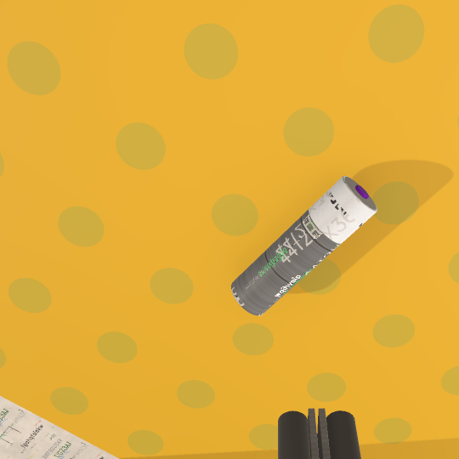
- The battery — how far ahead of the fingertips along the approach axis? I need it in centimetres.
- 9.0 cm
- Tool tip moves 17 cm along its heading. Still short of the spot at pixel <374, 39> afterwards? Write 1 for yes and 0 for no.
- 0
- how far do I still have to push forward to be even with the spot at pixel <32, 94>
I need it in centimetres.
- 11.1 cm
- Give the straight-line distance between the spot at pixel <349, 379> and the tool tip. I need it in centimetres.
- 13.9 cm
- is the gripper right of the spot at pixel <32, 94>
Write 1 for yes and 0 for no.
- 1
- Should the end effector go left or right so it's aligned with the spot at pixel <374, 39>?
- right
